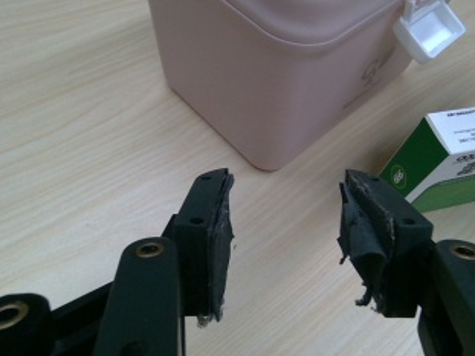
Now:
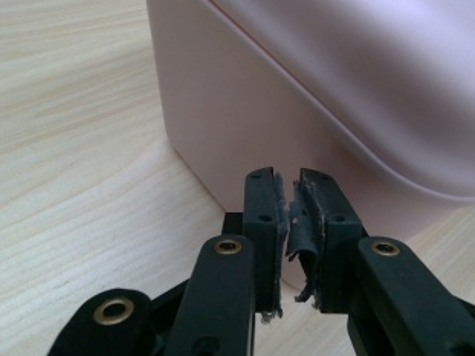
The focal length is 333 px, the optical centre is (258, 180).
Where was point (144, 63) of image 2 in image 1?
[145, 31]
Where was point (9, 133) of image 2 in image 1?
[53, 84]
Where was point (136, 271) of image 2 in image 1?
[149, 165]
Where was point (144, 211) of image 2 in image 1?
[152, 129]
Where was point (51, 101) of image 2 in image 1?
[79, 61]
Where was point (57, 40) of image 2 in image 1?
[79, 19]
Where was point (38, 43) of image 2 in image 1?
[65, 22]
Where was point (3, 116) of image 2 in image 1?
[47, 73]
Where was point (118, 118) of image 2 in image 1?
[129, 70]
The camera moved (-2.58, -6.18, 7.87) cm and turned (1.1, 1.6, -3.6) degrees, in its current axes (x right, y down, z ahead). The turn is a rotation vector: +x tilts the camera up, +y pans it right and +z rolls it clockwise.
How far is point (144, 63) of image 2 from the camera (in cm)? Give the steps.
In image 1: (145, 31)
Lens distortion: small
Without the rotation = (145, 31) rotated by (-1.1, -1.6, 3.6) degrees = (145, 30)
Parallax in y = 30 - 63 = -33 px
Pixels from centre = 30 - 180 = -150 px
Depth = (focal length * move down - pixels from centre * move ahead) / parallax = (333 * (-6.18) - (-150) * 7.87) / (-33) = (-2057.94 - (-1180.5)) / (-33) = -877.44 / (-33) = 26.6 cm
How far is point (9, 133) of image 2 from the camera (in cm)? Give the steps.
In image 1: (53, 84)
Lens distortion: small
Without the rotation = (53, 84) rotated by (-1.1, -1.6, 3.6) degrees = (48, 76)
Parallax in y = 76 - 133 = -57 px
Pixels from centre = 76 - 180 = -104 px
Depth = (focal length * move down - pixels from centre * move ahead) / parallax = (333 * (-6.18) - (-104) * 7.87) / (-57) = (-2057.94 - (-818.48)) / (-57) = -1239.46 / (-57) = 21.7 cm
